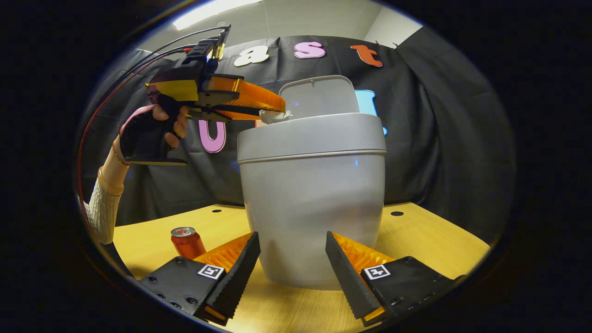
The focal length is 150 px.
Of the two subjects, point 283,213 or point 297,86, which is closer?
point 283,213

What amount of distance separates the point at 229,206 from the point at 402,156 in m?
0.986

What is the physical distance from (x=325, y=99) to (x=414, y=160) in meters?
0.574

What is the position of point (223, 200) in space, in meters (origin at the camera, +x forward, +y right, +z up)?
(0.794, -0.428, -0.200)

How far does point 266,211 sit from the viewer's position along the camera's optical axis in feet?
0.572

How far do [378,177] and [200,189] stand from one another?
0.944 m

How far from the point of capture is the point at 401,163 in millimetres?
556

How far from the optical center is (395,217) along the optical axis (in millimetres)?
467

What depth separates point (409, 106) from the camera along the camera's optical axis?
1.744 feet

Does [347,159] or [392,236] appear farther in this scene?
[392,236]

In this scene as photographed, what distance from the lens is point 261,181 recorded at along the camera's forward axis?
0.173 metres

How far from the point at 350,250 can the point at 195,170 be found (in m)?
0.927

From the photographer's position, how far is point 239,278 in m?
0.071

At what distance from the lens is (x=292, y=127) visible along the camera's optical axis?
0.514 feet

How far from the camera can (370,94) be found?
58.1 centimetres

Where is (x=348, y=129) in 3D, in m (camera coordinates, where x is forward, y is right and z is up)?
(0.140, 0.055, 0.049)

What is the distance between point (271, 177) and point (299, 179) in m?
0.032

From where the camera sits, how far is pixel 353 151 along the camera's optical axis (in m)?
0.141

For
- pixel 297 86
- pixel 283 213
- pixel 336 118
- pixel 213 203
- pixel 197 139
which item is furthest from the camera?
pixel 213 203

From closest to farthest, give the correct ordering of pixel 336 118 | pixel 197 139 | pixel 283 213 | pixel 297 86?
pixel 336 118
pixel 283 213
pixel 297 86
pixel 197 139

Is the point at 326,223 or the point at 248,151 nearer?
the point at 326,223

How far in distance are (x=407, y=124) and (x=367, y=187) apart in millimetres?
675

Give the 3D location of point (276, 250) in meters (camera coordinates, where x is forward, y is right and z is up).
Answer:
(0.178, -0.026, -0.126)
